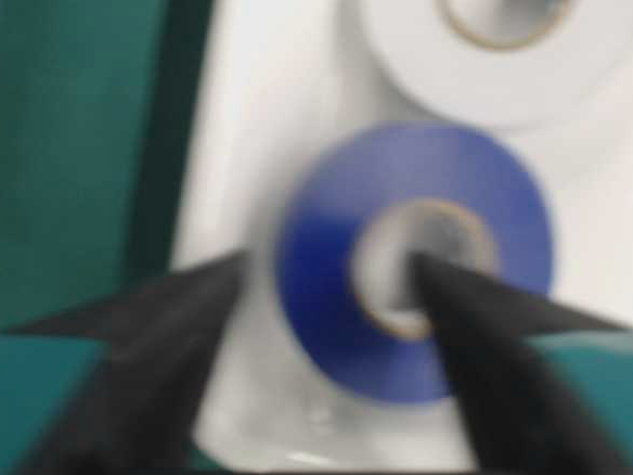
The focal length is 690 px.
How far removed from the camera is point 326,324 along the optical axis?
192mm

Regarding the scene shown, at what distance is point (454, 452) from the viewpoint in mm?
205

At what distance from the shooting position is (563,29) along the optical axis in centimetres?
17.9

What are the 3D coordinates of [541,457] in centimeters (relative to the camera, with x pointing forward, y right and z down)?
(8.8, 2.9, 2.8)

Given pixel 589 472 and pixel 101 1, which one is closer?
pixel 589 472

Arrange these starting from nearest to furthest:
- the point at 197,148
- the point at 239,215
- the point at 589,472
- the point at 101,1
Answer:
the point at 589,472 < the point at 197,148 < the point at 239,215 < the point at 101,1

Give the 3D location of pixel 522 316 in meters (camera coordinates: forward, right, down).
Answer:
(0.112, 0.033, 0.013)

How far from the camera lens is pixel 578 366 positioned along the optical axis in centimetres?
9.2

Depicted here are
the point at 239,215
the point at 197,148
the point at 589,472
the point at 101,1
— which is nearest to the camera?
the point at 589,472

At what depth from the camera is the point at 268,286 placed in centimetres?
21.2

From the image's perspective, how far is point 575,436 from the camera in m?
0.09

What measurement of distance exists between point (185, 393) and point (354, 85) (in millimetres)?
112

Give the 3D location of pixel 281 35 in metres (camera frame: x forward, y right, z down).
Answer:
(0.201, -0.010, -0.059)

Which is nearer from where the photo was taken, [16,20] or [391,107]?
[391,107]

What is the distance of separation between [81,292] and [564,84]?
6.41 inches

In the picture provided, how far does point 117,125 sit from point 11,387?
150mm

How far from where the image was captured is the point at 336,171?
192mm

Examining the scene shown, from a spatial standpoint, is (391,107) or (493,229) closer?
(493,229)

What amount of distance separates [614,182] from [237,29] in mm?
113

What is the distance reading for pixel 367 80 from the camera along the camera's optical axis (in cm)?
20.6

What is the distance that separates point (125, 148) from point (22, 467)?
6.05 inches

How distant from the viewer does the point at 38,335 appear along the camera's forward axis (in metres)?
0.10

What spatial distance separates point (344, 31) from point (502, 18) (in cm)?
4.6
